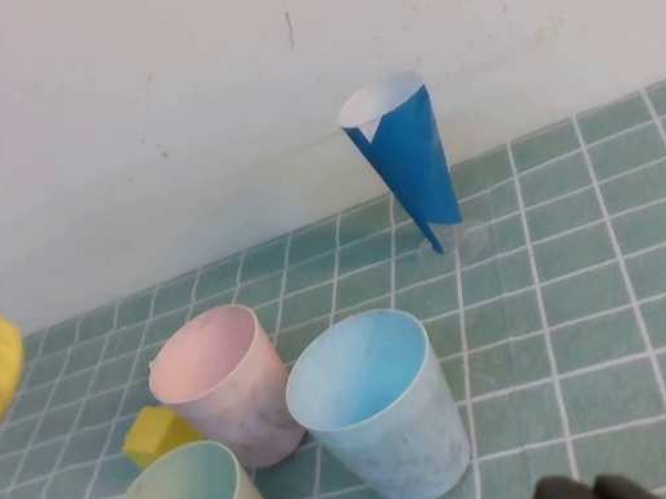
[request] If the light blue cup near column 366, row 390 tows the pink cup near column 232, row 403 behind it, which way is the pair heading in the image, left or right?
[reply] Right.
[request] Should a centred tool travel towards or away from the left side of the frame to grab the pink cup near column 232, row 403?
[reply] Towards.
